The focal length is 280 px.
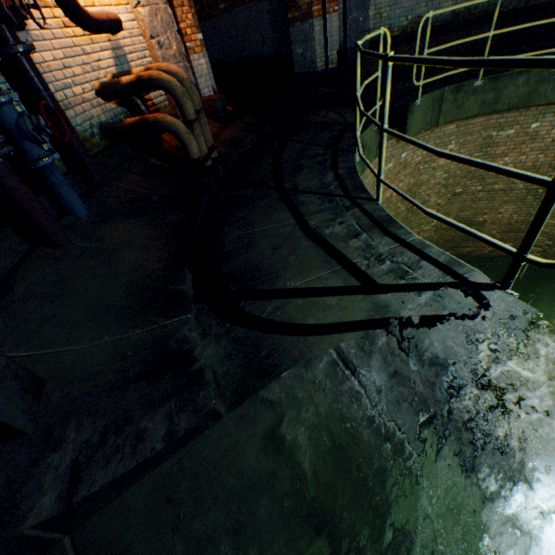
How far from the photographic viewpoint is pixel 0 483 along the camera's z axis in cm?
124

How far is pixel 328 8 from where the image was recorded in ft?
22.5

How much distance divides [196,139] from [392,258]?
337 cm

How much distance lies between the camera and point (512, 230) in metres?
8.12

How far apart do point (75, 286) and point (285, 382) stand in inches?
75.9

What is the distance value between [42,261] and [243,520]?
2.53 meters

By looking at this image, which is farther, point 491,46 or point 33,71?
point 491,46

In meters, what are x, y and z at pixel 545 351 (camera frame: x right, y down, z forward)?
(9.38, 2.60, 9.73)

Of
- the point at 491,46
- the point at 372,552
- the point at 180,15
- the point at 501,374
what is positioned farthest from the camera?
the point at 491,46

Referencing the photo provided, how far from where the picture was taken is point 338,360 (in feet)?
5.57

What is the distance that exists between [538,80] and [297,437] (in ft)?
27.0

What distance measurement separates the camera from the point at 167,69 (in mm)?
3803

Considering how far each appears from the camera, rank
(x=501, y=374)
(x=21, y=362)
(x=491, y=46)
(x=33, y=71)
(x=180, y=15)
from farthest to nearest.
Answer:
(x=491, y=46)
(x=180, y=15)
(x=33, y=71)
(x=501, y=374)
(x=21, y=362)

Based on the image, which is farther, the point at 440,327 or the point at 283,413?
the point at 440,327

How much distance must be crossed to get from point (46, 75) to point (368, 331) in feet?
14.5

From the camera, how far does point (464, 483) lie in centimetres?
137

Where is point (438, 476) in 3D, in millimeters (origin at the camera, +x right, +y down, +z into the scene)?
(810, 1002, 1396)

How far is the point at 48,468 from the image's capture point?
1.30 meters

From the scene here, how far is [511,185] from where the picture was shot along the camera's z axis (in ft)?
24.0

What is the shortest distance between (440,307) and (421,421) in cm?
76

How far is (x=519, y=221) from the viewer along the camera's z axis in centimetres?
791

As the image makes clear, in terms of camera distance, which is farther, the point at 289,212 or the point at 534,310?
the point at 289,212

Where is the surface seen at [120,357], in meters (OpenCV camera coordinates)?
(-1.02, 0.52, 1.81)
